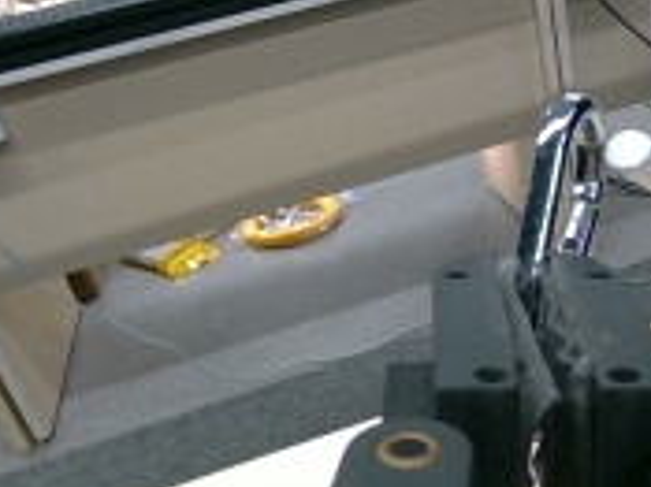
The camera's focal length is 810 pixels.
Weighing the spot at [619, 87] against the spot at [176, 369] for camera distance, the nearer is the spot at [619, 87].
The camera depth at the spot at [102, 321] is 1.9 m.
Given the spot at [422, 217] and the spot at [511, 72], the farther one from the lens is the spot at [422, 217].
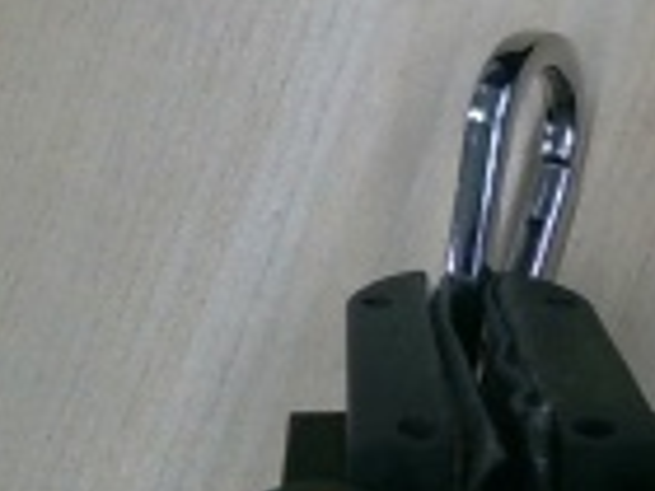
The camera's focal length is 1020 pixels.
The camera depth at the spot at [624, 240] is 0.1 m.
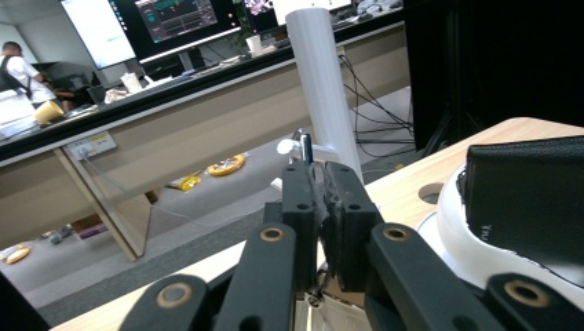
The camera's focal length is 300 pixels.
The camera depth at the spot at [444, 94] is 1.3 m.
